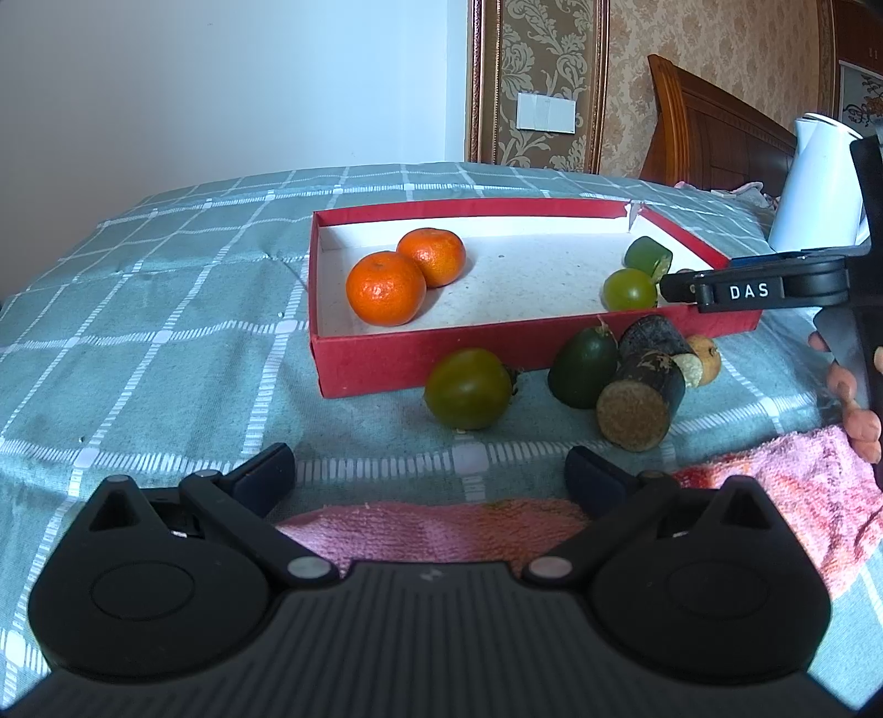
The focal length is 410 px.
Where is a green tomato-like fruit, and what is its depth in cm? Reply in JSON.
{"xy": [468, 388], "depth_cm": 15.7}
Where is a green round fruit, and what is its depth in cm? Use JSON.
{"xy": [629, 289], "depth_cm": 23.0}
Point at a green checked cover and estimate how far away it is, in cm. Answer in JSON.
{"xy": [166, 310], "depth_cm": 25.2}
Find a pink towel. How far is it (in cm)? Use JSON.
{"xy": [442, 531], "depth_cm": 11.6}
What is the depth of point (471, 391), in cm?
15.6
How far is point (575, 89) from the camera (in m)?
0.827
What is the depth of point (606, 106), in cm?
93.4
